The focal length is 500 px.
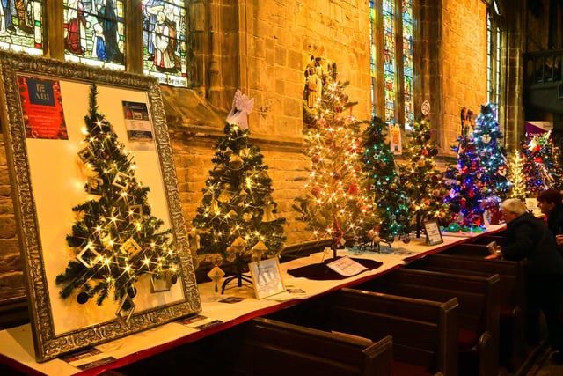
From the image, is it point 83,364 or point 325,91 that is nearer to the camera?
point 83,364

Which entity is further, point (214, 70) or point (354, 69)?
point (354, 69)

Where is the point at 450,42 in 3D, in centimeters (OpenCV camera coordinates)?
(325, -279, 955)

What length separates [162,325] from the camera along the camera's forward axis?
2.66m

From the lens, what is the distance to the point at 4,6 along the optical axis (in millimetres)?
3457

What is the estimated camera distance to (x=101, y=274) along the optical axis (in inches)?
96.0

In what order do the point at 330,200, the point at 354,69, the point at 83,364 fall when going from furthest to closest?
the point at 354,69 > the point at 330,200 > the point at 83,364

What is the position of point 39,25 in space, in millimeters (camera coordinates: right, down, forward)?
(-1809, -1215, 3711)

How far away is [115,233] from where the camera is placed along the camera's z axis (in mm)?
2523

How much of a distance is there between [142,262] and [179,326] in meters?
0.39

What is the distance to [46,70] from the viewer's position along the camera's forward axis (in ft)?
8.21

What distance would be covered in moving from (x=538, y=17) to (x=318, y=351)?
15205 millimetres

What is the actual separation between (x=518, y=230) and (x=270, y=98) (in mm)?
2825

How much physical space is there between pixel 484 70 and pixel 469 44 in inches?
36.2

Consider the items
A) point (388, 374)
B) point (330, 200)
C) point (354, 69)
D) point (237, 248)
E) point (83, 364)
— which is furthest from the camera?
point (354, 69)

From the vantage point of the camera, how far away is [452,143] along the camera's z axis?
9.59m

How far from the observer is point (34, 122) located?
242 centimetres

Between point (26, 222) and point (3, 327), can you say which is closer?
point (26, 222)

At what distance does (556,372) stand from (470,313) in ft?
3.66

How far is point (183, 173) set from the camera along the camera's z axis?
14.6ft

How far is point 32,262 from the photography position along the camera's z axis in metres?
2.24

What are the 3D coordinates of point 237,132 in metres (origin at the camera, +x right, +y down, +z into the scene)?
(-0.31, -0.39, 3.53)

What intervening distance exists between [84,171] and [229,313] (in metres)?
1.14
